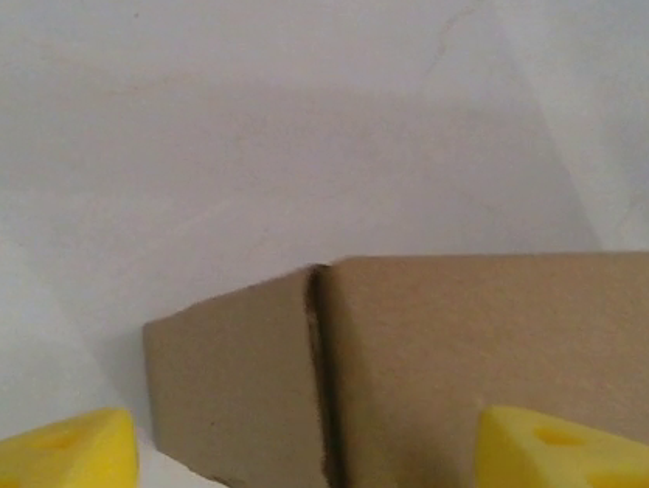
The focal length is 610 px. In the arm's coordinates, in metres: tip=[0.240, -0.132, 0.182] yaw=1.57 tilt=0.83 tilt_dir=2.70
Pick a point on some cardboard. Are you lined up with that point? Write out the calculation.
Cardboard: at (328, 390)
Spot straight below the gripper: (123, 409)
Gap right in the picture ~ 0.020 m
Gap up in the picture ~ 0.007 m
Picture right, in the arm's axes = (cos(yaw), sin(yaw)) = (cos(1.57), sin(1.57)) = (0.001, 1.000)
Picture up, in the arm's axes = (-sin(yaw), cos(yaw)) = (-1.000, 0.001)
Move = gap right * picture right + gap up * picture up = 0.020 * (0.001, 1.000) + 0.007 * (-1.000, 0.001) = (-0.007, 0.020) m
New position = tip + move = (0.240, -0.132) + (-0.007, 0.020) = (0.233, -0.112) m
Distance to move = sqrt((-0.007)**2 + 0.020**2) = 0.021 m
Lined up (within 0.02 m)? 0.021 >= 0.02, so no
